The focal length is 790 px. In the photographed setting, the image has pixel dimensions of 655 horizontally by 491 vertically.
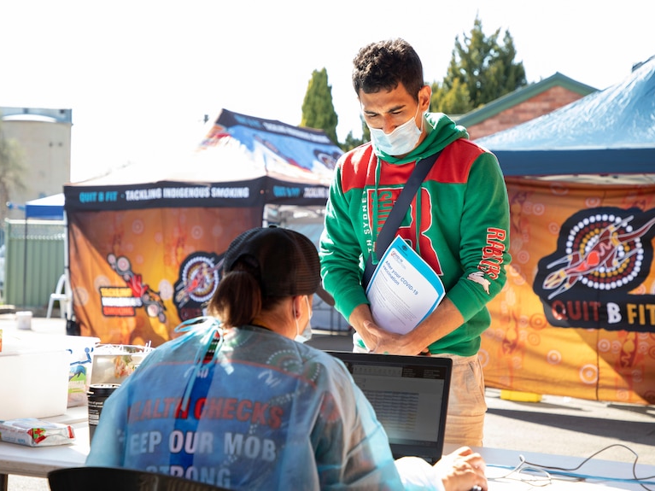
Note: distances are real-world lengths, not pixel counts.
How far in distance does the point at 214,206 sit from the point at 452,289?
7744 mm

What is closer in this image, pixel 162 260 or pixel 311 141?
pixel 162 260

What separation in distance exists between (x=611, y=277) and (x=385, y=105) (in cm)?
543

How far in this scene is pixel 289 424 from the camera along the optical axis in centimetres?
135

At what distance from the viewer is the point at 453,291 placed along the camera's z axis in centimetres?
234

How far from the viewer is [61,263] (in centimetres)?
1834

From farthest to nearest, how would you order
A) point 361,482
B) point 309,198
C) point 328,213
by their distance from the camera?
1. point 309,198
2. point 328,213
3. point 361,482

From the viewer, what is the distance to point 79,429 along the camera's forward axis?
2733 millimetres

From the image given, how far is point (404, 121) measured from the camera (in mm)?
2445

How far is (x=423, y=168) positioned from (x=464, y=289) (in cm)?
41

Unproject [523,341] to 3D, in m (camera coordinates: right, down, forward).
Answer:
(1.90, 0.94, 7.65)

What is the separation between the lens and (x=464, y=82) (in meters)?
33.7

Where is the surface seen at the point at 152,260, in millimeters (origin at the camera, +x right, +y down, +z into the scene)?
(-2273, 199, 10300)

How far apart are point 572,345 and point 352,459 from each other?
255 inches

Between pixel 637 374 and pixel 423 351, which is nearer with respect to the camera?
pixel 423 351

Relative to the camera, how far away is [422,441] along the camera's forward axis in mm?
2062

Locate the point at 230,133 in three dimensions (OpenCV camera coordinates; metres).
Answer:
(-1.45, -1.67, 11.84)

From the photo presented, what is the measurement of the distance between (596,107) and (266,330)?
22.9ft

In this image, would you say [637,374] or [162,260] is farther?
[162,260]

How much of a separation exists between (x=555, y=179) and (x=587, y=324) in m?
1.40

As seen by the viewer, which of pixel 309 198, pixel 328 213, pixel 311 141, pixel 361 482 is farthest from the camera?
pixel 311 141

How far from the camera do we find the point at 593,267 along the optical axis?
23.8 ft

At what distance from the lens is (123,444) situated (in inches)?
57.8
